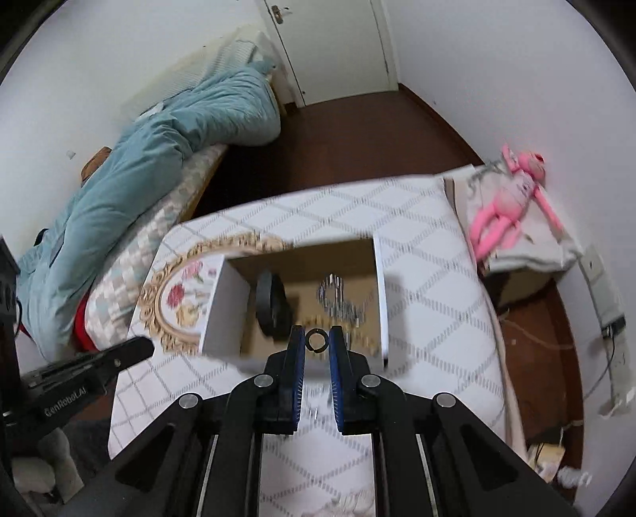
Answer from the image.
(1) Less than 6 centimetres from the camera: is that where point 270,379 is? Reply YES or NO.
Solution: NO
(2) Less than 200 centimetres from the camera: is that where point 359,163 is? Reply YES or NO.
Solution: YES
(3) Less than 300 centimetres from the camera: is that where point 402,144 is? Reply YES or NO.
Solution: YES
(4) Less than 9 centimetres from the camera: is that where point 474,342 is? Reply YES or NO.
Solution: NO
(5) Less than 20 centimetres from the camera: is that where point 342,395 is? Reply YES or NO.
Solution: YES
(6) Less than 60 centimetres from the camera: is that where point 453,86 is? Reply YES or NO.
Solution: NO
